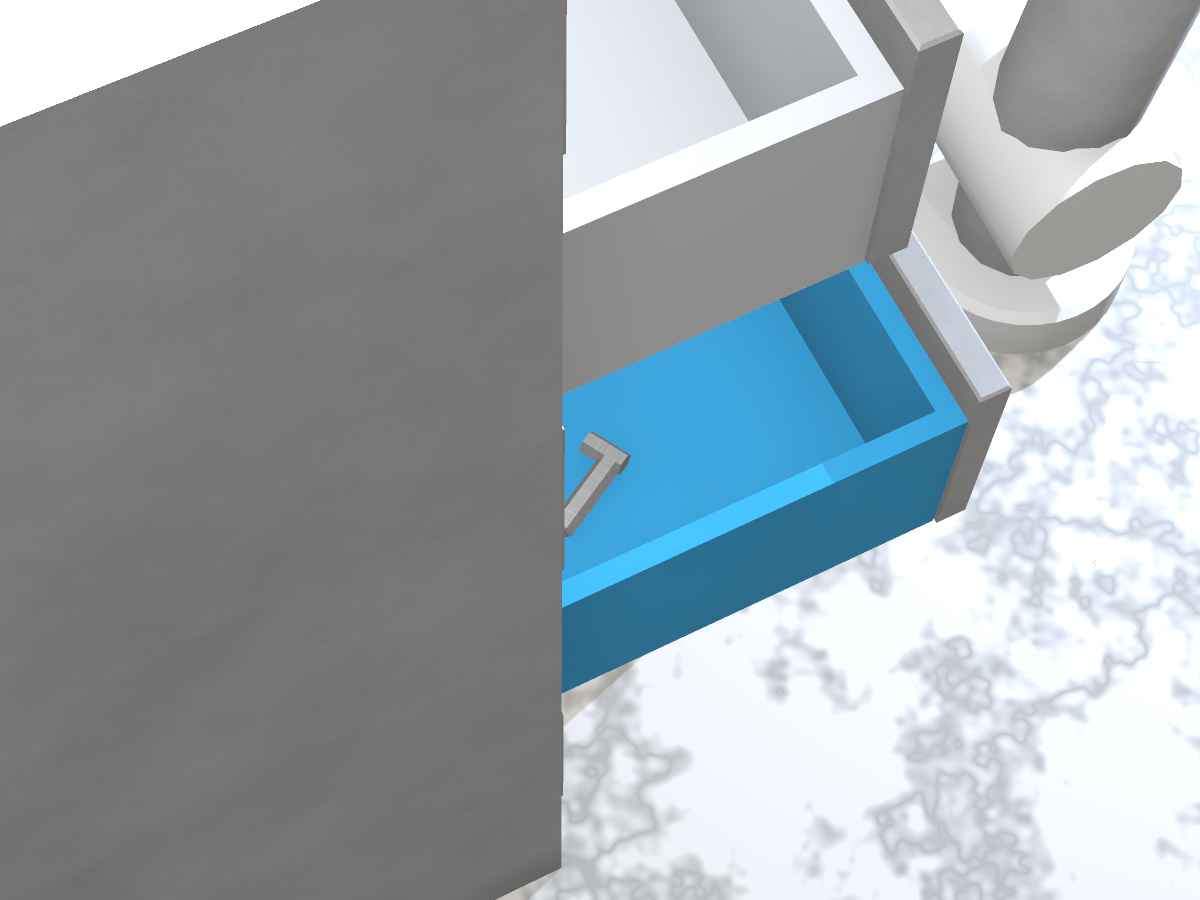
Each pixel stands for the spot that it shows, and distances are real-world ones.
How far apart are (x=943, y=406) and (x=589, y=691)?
0.247m

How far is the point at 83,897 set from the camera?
2.336 feet

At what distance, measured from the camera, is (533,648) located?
2.327ft

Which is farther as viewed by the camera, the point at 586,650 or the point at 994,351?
the point at 994,351

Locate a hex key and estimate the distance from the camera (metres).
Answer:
(593, 479), 0.863 metres

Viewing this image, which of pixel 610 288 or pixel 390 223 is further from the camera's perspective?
pixel 610 288

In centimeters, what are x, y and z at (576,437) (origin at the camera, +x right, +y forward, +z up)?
(-0.9, 87.9, 0.5)

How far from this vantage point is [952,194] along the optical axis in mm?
1042

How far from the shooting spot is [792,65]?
0.607 metres

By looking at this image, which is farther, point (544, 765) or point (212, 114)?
point (544, 765)

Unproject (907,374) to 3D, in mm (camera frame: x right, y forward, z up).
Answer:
(103, 806, 25)

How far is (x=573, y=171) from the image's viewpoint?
649 mm

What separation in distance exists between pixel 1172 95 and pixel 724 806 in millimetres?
400

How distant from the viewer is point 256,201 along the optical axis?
431 mm

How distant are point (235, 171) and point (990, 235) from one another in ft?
2.067

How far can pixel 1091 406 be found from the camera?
1039 millimetres

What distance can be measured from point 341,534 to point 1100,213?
0.481 meters

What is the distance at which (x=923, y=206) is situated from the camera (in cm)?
103.9
